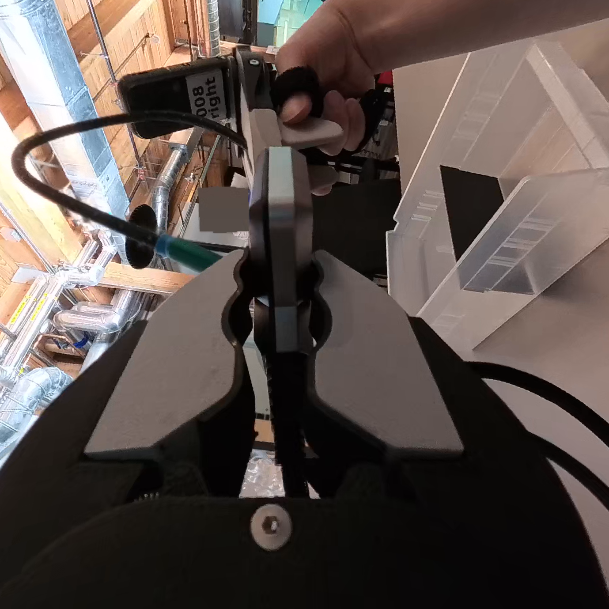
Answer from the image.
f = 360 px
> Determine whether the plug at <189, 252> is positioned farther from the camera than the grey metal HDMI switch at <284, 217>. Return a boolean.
true
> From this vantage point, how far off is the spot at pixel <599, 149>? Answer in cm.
~25.3cm
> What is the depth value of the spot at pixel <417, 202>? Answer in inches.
~20.5in
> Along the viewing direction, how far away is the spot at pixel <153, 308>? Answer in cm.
~464.5cm
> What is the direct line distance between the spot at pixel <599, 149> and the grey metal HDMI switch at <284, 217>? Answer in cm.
~27.9cm
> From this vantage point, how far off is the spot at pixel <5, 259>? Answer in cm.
~295.0cm
